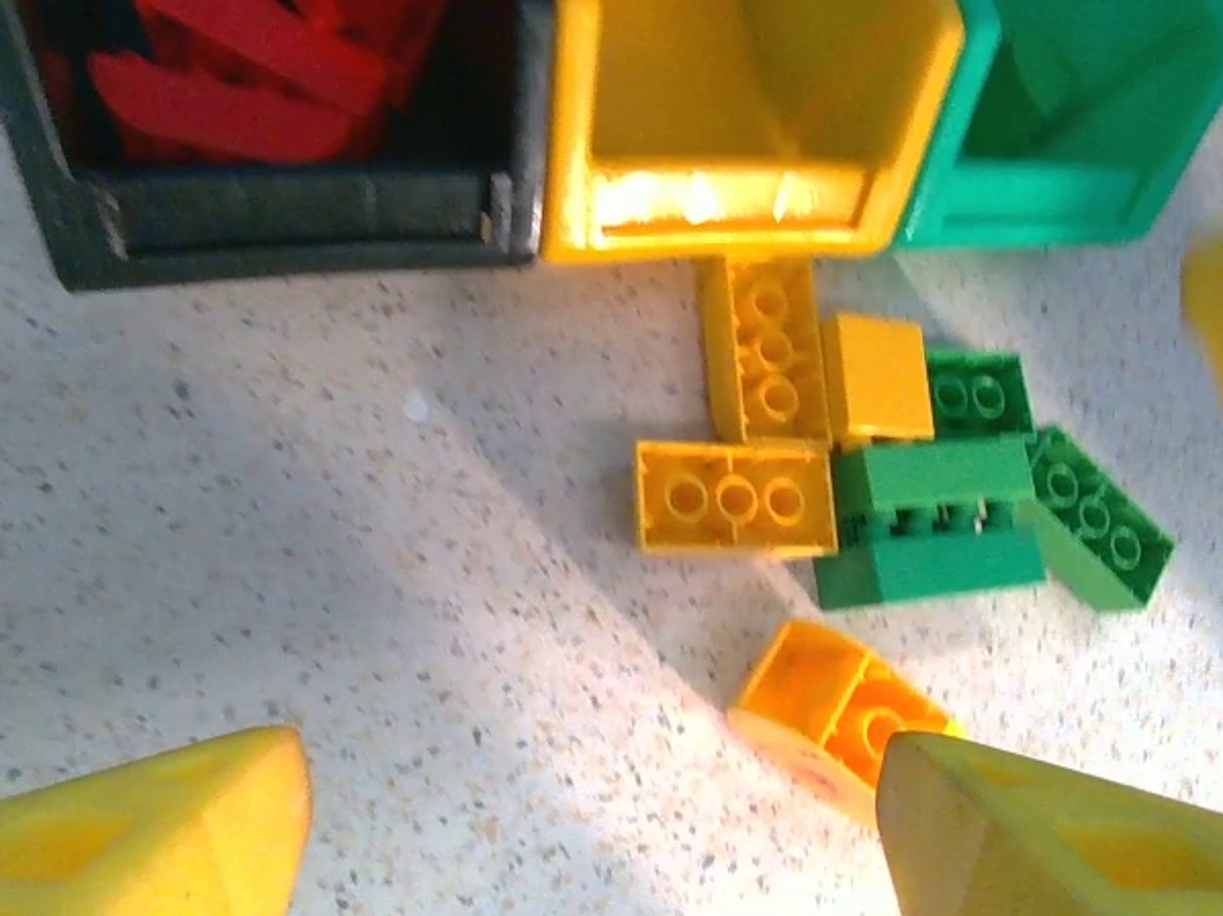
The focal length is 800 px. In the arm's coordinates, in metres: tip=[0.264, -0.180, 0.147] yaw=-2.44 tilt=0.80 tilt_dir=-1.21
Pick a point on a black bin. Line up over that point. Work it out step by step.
Black bin: at (446, 197)
Spot straight below the gripper: (434, 731)
Gap right in the picture ≈ -0.010 m
Gap up in the picture ≈ 0.135 m
Picture right, in the arm's axes = (cos(yaw), sin(yaw)) = (cos(-2.44), sin(-2.44)) = (-0.764, -0.645)
Picture up, in the arm's axes = (-sin(yaw), cos(yaw)) = (0.645, -0.764)
Move = gap right × picture right + gap up × picture up = -0.010 × (-0.764, -0.645) + 0.135 × (0.645, -0.764) = (0.095, -0.097) m
Target = tip + move = (0.264, -0.180) + (0.095, -0.097) = (0.359, -0.277) m
Distance to move = √(0.095² + (-0.097)²) = 0.136 m
Lined up before the move (within 0.02 m)? 0.136 ≥ 0.02, so no
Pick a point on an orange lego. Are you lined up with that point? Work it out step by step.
Orange lego: at (819, 708)
Spot straight below the gripper: (434, 731)
Gap right in the picture ≈ 0.094 m
Gap up in the picture ≈ 0.006 m
Picture right, in the arm's axes = (cos(yaw), sin(yaw)) = (cos(-2.44), sin(-2.44)) = (-0.764, -0.645)
Picture up, in the arm's axes = (-sin(yaw), cos(yaw)) = (0.645, -0.764)
Move = gap right × picture right + gap up × picture up = 0.094 × (-0.764, -0.645) + 0.006 × (0.645, -0.764) = (-0.068, -0.065) m
Target = tip + move = (0.264, -0.180) + (-0.068, -0.065) = (0.196, -0.245) m
Distance to move = √((-0.068)² + (-0.065)²) = 0.094 m
Lined up (within 0.02 m)? 0.094 ≥ 0.02, so no
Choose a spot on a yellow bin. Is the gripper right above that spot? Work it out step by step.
Yellow bin: at (737, 123)
Spot straight below the gripper: (434, 731)
Gap right in the picture ≈ 0.097 m
Gap up in the picture ≈ 0.211 m
Picture right, in the arm's axes = (cos(yaw), sin(yaw)) = (cos(-2.44), sin(-2.44)) = (-0.764, -0.645)
Picture up, in the arm's axes = (-sin(yaw), cos(yaw)) = (0.645, -0.764)
Move = gap right × picture right + gap up × picture up = 0.097 × (-0.764, -0.645) + 0.211 × (0.645, -0.764) = (0.062, -0.224) m
Target = tip + move = (0.264, -0.180) + (0.062, -0.224) = (0.326, -0.404) m
Distance to move = √(0.062² + (-0.224)²) = 0.232 m
Lined up (within 0.02 m)? 0.232 ≥ 0.02, so no
